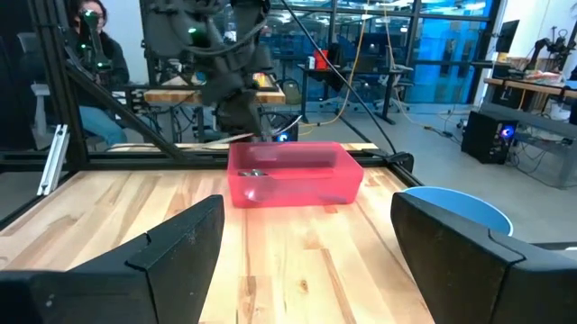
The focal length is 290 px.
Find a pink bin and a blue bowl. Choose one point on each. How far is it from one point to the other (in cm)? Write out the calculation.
Pink bin: at (323, 167), depth ≈ 71.1 cm
Blue bowl: at (460, 202), depth ≈ 46.2 cm
Offset in the image plane ≈ 19.4 cm
Depth offset = 71.1 − 46.2 = 24.9 cm
Straight-line distance = √(offset in the image plane² + depth offset²) = √(19.4² + 24.9²) = 31.6 cm
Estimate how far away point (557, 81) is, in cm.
280.3
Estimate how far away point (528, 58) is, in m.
3.291
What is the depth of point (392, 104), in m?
4.925
